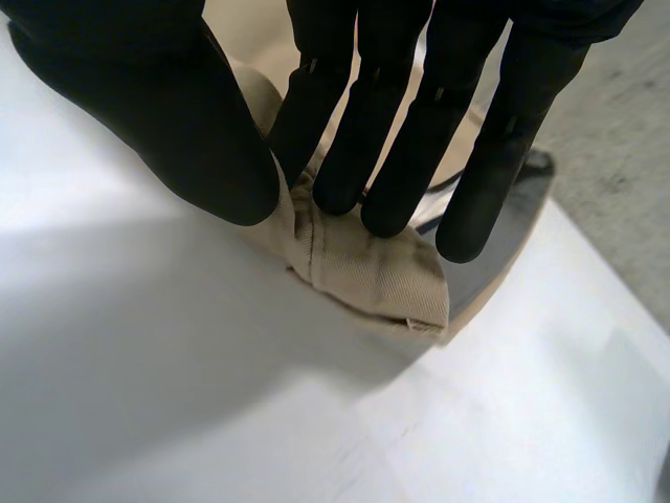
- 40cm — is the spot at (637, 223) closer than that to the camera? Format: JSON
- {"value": false}
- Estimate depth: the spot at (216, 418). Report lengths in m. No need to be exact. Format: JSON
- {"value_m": 0.12}
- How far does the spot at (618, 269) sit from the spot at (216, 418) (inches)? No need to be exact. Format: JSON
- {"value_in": 24}
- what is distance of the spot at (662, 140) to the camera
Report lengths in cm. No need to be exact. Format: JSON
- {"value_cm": 51}
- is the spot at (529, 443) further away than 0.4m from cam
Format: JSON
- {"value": false}
